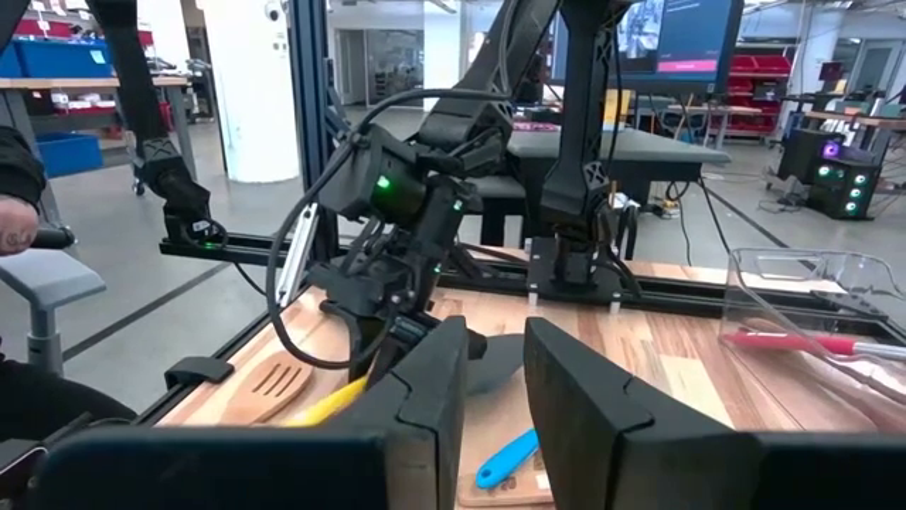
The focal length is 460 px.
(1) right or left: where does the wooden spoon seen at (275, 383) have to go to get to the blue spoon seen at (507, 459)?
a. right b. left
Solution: a. right
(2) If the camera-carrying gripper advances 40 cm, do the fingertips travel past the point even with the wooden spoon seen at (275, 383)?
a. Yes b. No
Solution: a. Yes
